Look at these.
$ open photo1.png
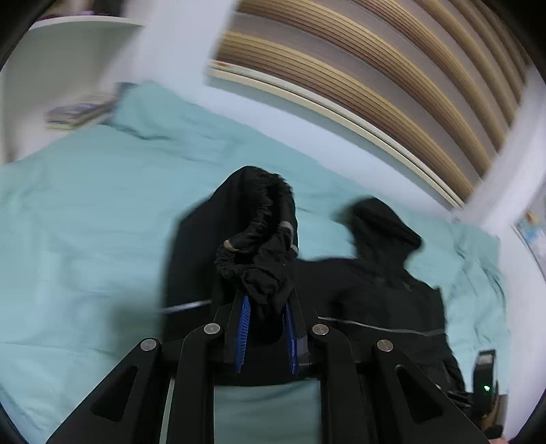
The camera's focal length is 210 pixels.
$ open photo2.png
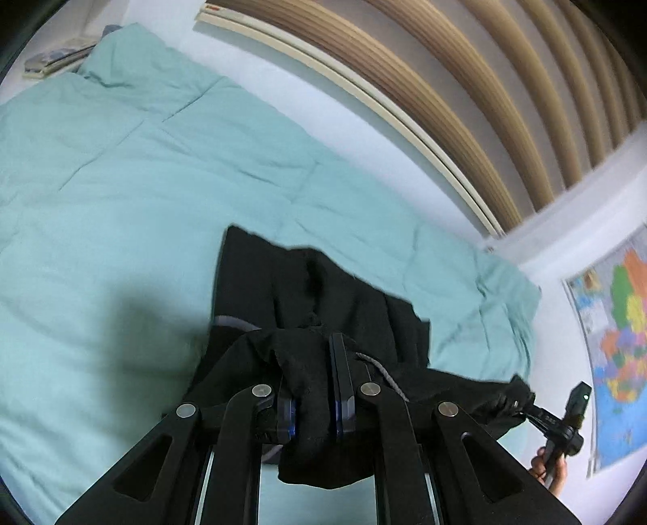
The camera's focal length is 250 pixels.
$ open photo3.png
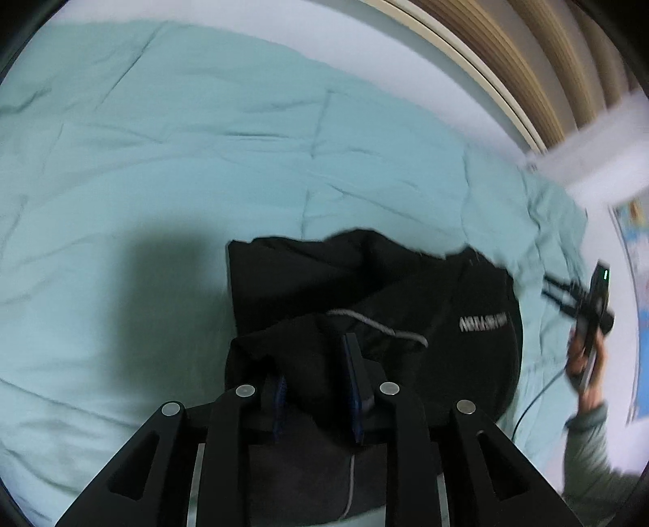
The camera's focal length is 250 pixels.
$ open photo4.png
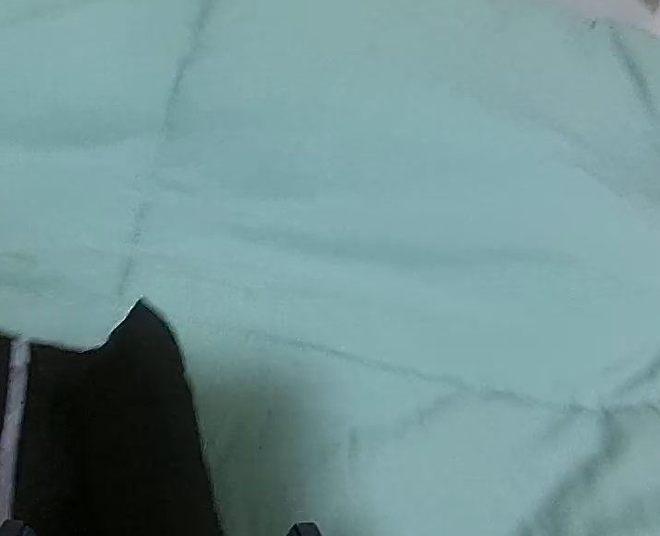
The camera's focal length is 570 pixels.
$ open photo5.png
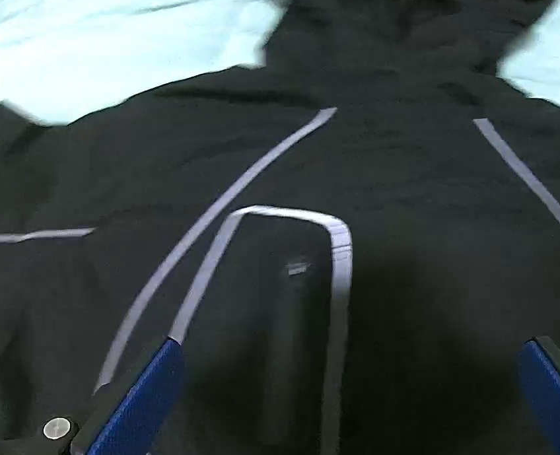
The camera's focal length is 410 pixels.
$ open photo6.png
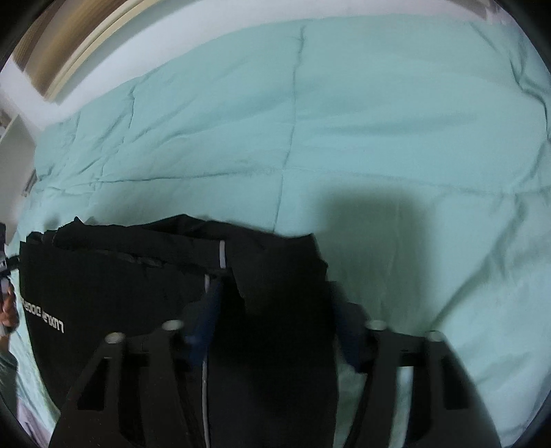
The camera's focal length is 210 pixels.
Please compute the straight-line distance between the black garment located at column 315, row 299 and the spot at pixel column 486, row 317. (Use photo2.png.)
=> roughly 0.728 m
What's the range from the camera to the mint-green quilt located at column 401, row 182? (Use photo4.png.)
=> roughly 0.289 m
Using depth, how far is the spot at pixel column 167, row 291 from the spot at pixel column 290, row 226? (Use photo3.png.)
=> roughly 0.173 m
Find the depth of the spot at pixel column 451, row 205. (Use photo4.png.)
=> roughly 0.290 m
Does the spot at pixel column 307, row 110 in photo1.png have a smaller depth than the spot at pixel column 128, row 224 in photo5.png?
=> no
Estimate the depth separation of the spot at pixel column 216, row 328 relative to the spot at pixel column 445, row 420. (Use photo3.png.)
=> roughly 0.184 m
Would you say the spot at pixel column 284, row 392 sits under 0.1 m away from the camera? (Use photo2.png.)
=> yes
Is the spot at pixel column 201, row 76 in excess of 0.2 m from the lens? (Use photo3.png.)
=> yes
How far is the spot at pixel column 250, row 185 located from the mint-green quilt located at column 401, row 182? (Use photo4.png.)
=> roughly 0.077 m
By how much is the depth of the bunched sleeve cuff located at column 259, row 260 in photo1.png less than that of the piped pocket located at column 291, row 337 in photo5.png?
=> 0.130 m
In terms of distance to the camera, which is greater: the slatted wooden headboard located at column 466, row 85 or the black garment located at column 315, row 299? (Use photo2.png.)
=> the slatted wooden headboard
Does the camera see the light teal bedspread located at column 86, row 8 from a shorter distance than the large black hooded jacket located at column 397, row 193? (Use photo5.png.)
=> no
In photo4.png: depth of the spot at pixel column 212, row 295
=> roughly 0.232 m
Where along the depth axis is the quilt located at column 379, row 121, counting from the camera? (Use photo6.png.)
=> roughly 0.159 m
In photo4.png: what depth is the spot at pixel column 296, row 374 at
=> roughly 0.224 m
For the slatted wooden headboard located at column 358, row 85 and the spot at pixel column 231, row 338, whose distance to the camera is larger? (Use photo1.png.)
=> the slatted wooden headboard located at column 358, row 85
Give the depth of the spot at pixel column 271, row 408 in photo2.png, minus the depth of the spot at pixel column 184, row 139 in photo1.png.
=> -0.442 m
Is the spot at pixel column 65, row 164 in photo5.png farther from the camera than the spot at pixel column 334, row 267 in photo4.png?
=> yes
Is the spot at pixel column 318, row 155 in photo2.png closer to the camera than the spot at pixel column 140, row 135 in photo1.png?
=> no
